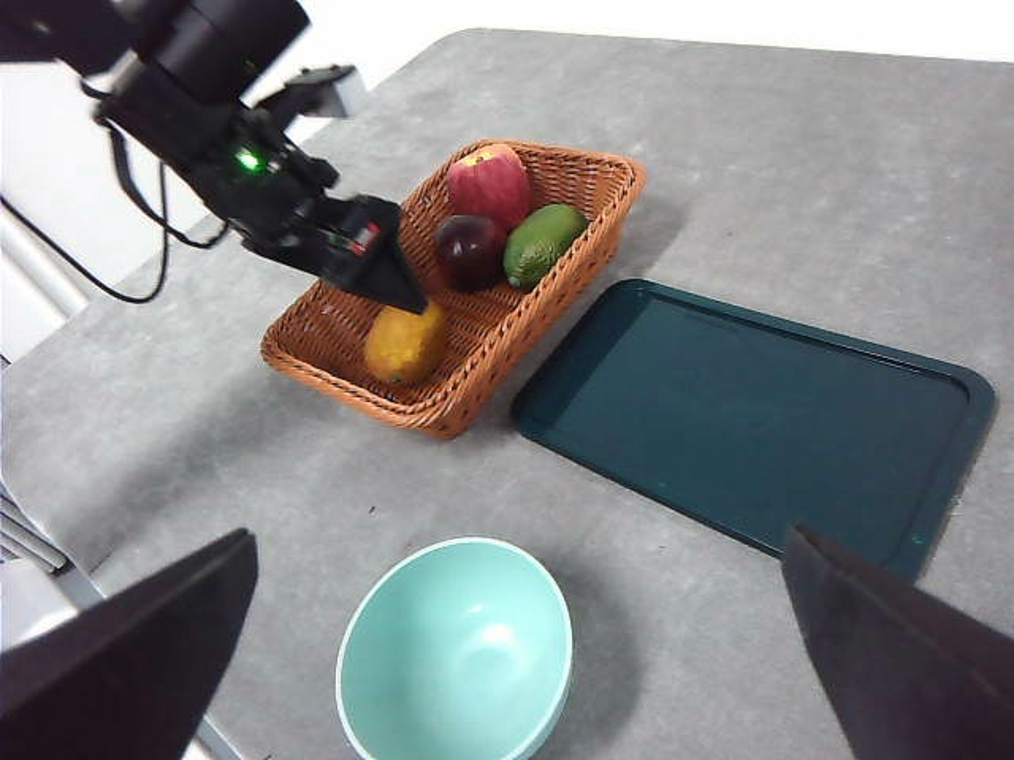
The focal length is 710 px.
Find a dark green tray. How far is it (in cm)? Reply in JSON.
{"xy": [747, 420], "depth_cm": 45.0}
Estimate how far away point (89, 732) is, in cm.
8.3
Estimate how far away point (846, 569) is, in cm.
10.2
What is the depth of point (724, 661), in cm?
36.5
